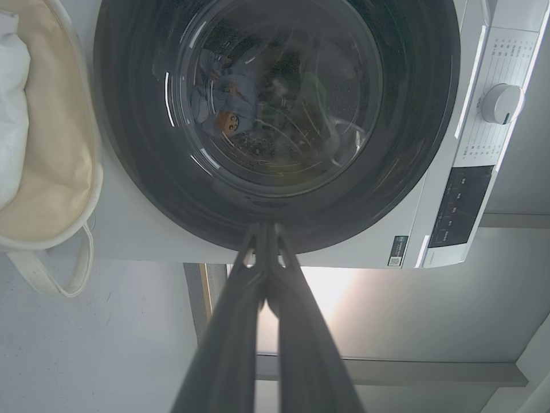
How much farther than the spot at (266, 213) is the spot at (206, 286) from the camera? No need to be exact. around 107 cm
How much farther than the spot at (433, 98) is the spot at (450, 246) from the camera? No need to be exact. around 14 cm
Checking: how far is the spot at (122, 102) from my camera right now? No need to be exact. around 39 cm
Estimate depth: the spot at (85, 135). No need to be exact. around 42 cm
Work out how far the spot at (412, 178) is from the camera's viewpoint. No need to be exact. around 43 cm
